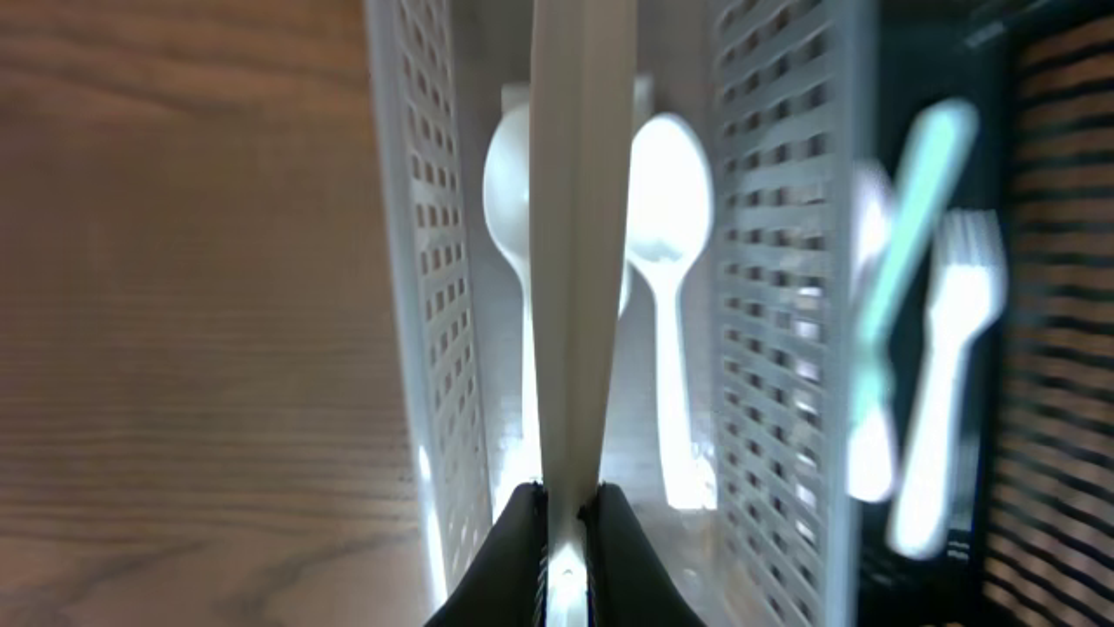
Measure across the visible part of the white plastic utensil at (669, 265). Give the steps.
True size ≈ 16.3 cm
Opposite edges: (665, 491), (672, 115)
Apparent size = √((672 - 665)² + (491 - 115)²) = 376 px
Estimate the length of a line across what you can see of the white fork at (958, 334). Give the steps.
True size ≈ 16.2 cm
Opposite edges: (922, 558), (979, 211)
Apparent size = √((979 - 922)² + (558 - 211)²) = 352 px
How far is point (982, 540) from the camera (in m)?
0.259
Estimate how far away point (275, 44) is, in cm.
22.0
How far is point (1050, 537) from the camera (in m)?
0.229
